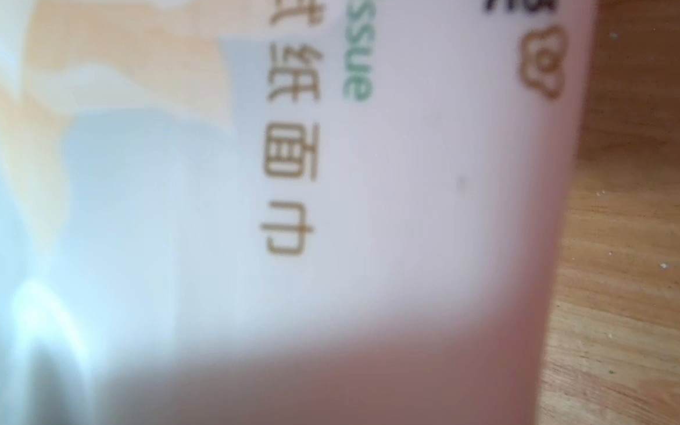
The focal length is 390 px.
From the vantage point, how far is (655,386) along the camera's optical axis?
0.804ft

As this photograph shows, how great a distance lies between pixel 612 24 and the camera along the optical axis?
0.749 feet

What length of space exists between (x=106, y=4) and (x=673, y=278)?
273 mm

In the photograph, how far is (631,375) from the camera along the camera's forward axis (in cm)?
24.7

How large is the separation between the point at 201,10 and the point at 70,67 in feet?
0.063

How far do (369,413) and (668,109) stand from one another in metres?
0.236

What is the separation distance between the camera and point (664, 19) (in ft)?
0.734

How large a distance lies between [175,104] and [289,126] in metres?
0.016

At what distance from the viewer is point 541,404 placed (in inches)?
10.17

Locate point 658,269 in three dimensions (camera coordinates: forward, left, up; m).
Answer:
(0.238, -0.149, -0.023)

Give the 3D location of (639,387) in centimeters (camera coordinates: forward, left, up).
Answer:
(24.6, -14.2, -7.8)

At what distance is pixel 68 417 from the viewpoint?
56 millimetres

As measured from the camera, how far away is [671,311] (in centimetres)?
23.9

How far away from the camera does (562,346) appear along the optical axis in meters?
0.252

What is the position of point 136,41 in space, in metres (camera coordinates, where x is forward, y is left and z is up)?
(0.045, 0.026, 0.021)

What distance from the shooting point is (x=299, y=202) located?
0.176 ft

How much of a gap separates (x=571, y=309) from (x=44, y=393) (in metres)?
0.254
